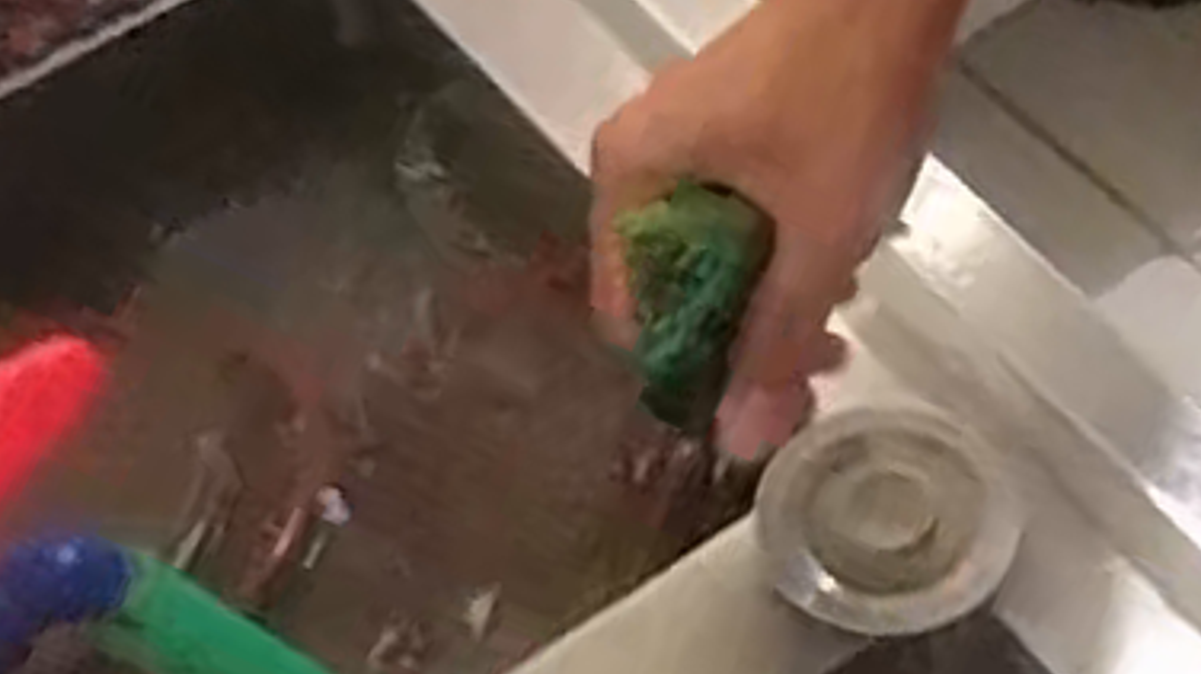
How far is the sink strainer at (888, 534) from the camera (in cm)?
64.2
